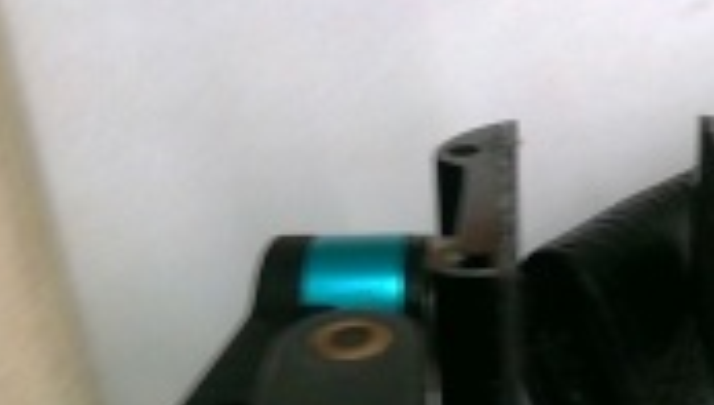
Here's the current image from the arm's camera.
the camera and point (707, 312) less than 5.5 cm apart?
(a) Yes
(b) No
b
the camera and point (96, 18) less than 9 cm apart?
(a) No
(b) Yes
a
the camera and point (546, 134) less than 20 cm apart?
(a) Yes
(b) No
a
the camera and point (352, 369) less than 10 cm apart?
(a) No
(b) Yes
b
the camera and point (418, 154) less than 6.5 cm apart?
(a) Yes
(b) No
b
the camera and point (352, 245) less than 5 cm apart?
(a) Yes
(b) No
b
